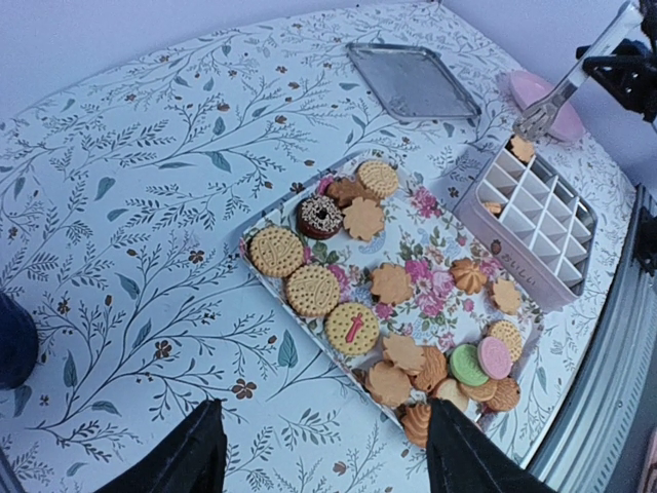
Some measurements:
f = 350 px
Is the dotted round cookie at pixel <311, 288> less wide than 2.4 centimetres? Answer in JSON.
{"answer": false}
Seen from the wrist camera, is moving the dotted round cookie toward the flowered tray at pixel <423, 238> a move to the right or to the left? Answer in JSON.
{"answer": "right"}
